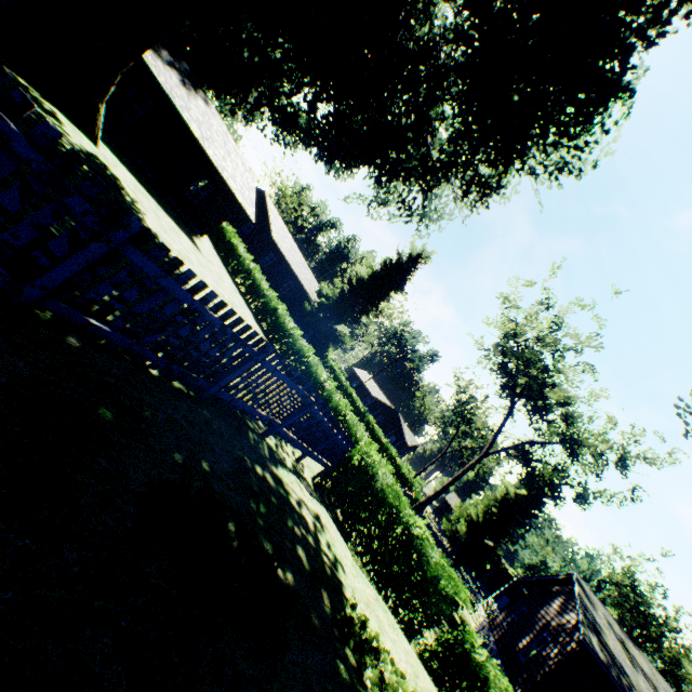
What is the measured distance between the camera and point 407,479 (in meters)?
40.5

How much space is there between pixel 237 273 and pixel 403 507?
21932mm

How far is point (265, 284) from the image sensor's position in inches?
1009

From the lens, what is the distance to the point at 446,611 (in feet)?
29.1

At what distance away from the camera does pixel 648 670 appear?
15.1 metres

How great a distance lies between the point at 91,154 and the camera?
12164mm

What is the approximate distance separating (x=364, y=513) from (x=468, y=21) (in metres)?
19.8

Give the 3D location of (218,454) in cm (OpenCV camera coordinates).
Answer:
(-154, 132, 419)

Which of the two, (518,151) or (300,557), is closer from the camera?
(300,557)

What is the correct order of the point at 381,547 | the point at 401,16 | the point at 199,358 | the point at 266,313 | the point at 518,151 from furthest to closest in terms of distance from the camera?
the point at 266,313, the point at 401,16, the point at 518,151, the point at 381,547, the point at 199,358

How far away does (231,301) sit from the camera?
19.0 m

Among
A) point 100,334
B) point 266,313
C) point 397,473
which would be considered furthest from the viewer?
point 397,473

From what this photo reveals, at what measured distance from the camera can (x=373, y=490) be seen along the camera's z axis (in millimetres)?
10711

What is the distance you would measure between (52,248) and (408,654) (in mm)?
7181

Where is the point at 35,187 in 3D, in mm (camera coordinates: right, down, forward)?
(-2255, -1149, 2510)

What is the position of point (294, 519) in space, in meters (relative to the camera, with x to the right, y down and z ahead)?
(-0.74, 2.49, 4.97)

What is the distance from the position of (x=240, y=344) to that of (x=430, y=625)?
376 inches

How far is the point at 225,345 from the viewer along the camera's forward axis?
454cm

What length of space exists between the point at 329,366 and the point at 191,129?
113ft

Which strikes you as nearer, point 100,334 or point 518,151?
point 100,334

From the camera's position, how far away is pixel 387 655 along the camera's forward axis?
4.37 m

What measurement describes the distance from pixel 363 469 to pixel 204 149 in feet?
63.1

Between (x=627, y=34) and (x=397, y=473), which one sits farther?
(x=397, y=473)
